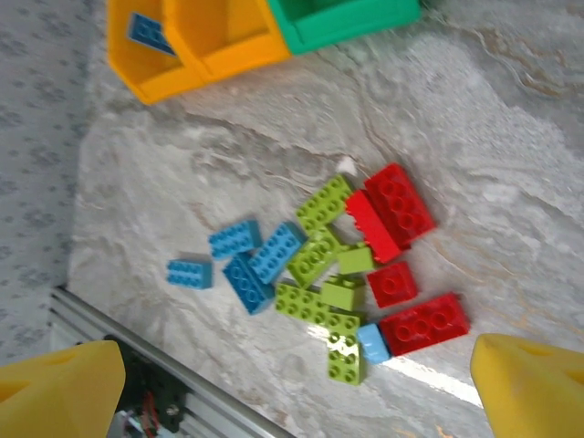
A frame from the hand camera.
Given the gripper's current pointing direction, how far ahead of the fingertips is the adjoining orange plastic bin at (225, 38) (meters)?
About 0.408 m
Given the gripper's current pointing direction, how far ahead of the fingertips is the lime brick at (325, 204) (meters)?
About 0.251 m
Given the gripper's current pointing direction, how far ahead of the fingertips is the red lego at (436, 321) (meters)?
About 0.150 m
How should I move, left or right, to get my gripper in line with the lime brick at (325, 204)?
Right
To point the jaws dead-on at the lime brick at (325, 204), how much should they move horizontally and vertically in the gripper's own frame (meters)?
0.031 m to the right; 0.063 m down
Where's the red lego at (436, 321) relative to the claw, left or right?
Right
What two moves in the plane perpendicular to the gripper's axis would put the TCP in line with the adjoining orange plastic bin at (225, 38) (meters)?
0.080 m to the left; 0.087 m up
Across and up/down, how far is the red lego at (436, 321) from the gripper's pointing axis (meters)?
0.113 m to the right; 0.122 m down
